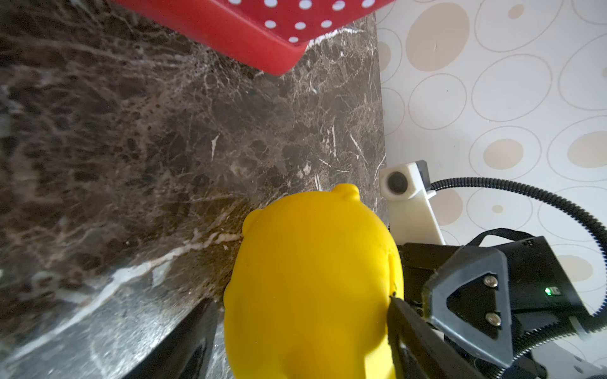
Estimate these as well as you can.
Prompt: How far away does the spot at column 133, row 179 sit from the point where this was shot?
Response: The camera is 10.8 cm from the spot at column 133, row 179.

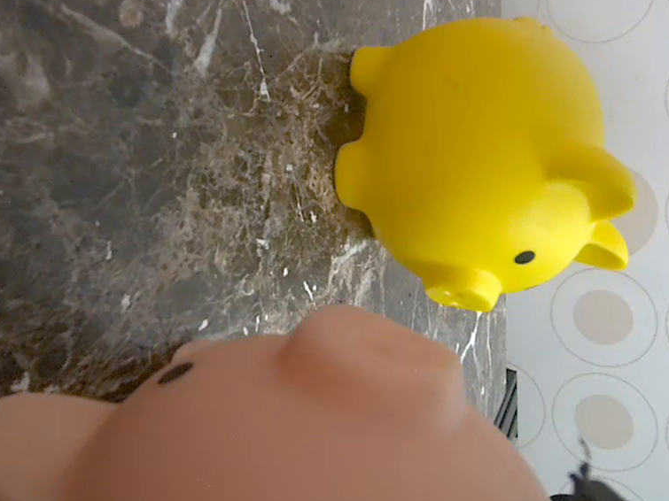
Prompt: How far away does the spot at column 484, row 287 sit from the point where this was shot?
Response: The camera is 24.8 cm from the spot at column 484, row 287.

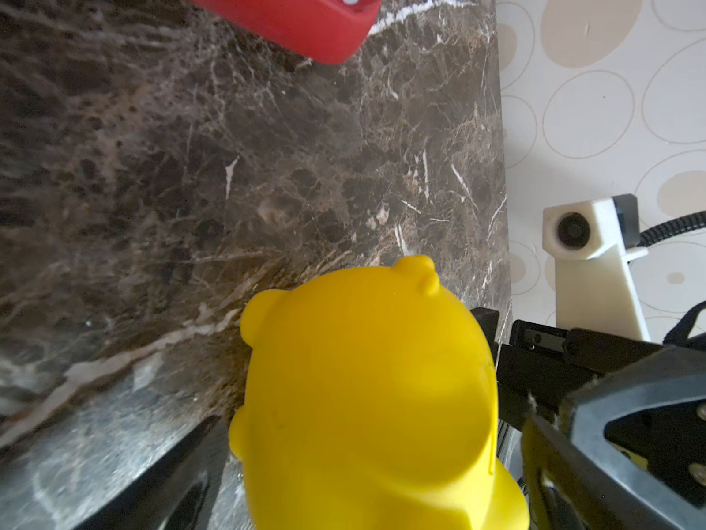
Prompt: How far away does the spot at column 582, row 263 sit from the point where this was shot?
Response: The camera is 17.1 cm from the spot at column 582, row 263.

